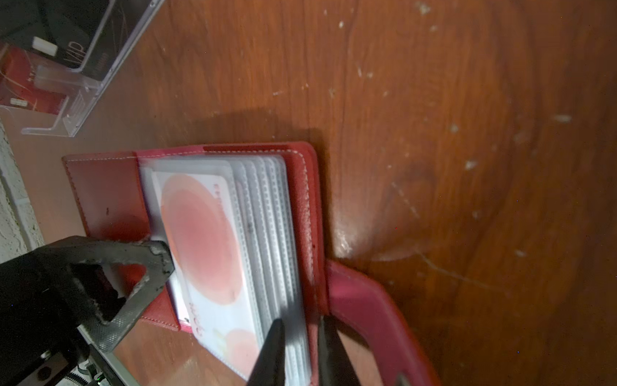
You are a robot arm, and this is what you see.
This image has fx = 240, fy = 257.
closer one? point (109, 34) / point (447, 299)
Return JSON.
=> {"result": "point (447, 299)"}
closer one? point (527, 382) / point (119, 55)
Return JSON.
=> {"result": "point (527, 382)"}
closer one? point (246, 210) / point (205, 305)
Return JSON.
=> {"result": "point (246, 210)"}
Estimate depth: point (17, 367). Give it in m. Roughly is fine. Return JSON.
=> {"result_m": 0.12}
